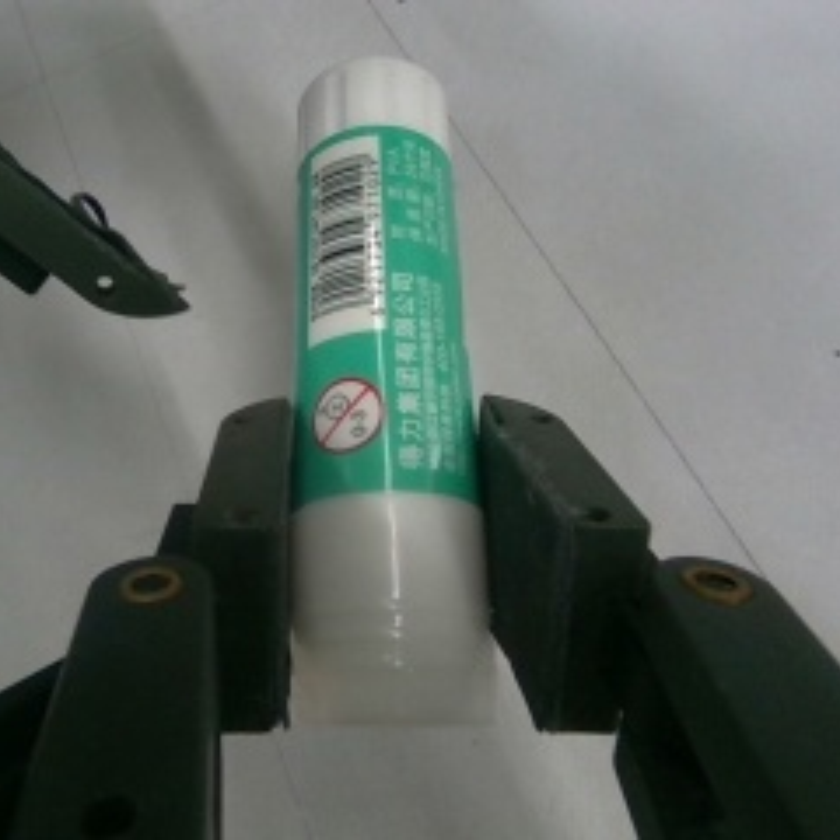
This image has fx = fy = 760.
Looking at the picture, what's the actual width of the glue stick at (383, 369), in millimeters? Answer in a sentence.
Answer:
Measured across, the glue stick at (383, 369) comes to 20 mm.
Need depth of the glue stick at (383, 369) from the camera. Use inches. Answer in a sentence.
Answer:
From the lens, the glue stick at (383, 369) is about 3.3 in away.
